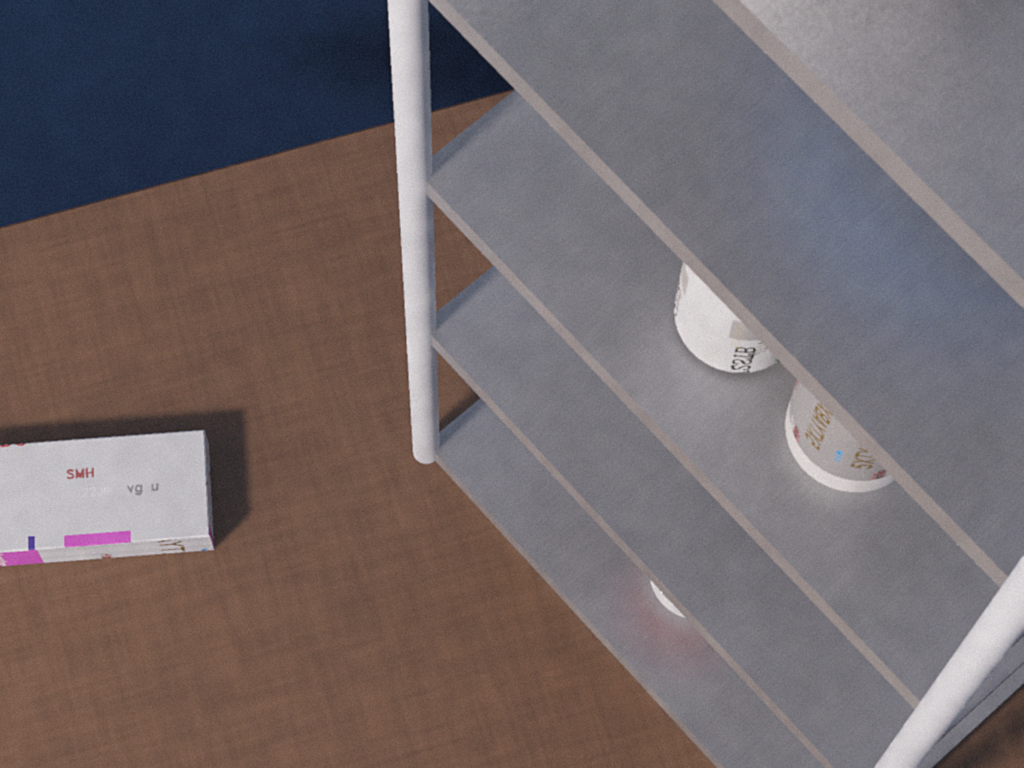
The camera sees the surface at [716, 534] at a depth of 1.28m.
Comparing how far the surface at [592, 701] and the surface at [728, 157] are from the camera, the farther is the surface at [592, 701].
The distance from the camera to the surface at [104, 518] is 1.45m.
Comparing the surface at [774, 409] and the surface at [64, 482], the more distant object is the surface at [64, 482].
